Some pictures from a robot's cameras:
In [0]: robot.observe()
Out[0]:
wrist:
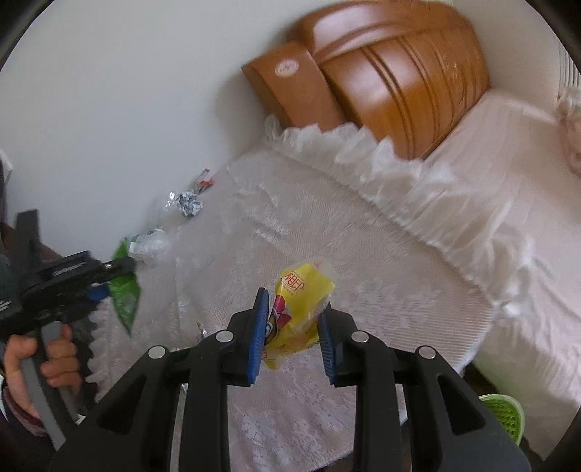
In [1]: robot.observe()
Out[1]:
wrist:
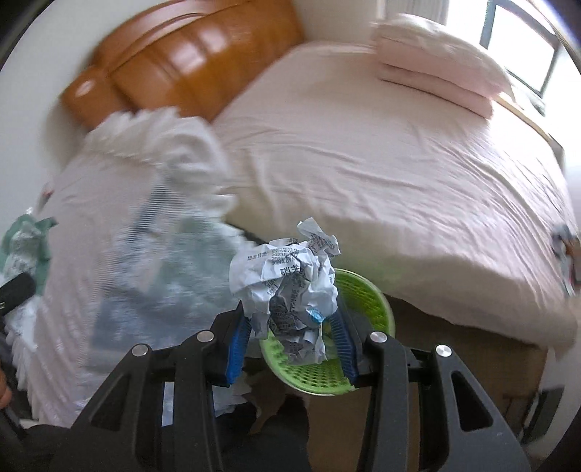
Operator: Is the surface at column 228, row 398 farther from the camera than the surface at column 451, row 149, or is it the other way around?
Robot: The surface at column 451, row 149.
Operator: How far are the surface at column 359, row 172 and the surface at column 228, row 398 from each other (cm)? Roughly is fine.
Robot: ~76 cm.
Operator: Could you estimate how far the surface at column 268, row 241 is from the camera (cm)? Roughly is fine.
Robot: ~60 cm.
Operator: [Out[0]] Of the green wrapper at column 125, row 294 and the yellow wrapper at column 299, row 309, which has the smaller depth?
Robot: The yellow wrapper.
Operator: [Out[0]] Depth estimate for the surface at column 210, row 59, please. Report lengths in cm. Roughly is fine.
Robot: ~37 cm.
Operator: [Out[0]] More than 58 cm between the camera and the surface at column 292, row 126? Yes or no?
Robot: No.
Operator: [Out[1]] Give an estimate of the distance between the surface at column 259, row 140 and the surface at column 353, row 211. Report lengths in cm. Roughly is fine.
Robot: ~39 cm.
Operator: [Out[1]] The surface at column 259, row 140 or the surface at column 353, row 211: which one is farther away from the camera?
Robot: The surface at column 259, row 140.
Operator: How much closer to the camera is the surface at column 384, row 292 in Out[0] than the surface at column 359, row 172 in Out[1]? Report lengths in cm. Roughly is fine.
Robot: 40 cm.
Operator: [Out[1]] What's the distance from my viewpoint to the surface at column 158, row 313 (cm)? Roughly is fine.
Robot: ~29 cm.
